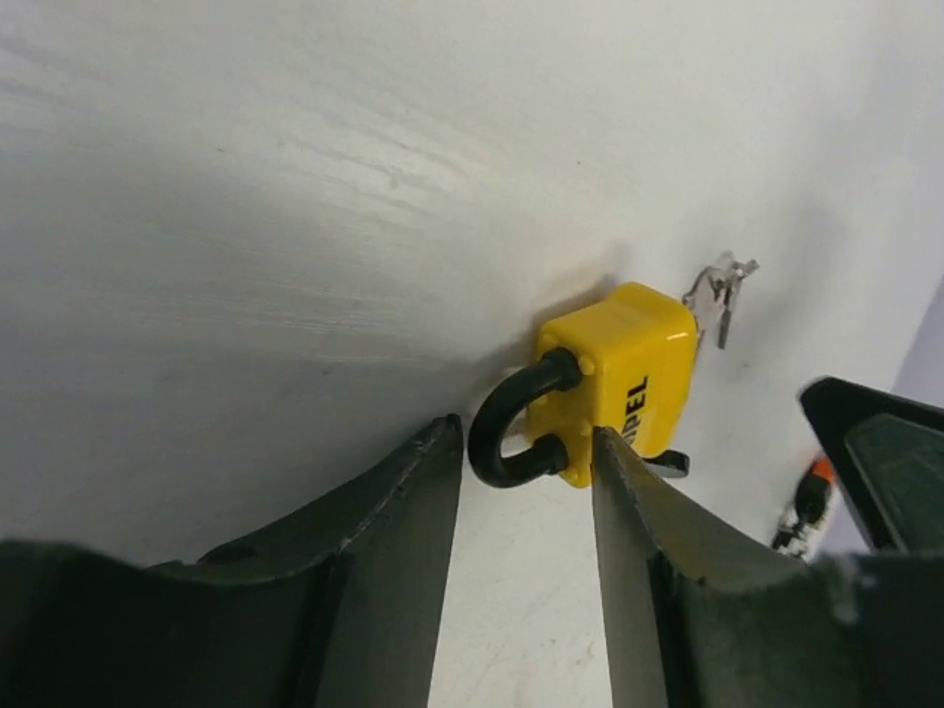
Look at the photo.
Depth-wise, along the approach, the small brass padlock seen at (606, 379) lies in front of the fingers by 1.0 cm.
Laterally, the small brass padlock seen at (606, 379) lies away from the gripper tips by 1.9 cm right.
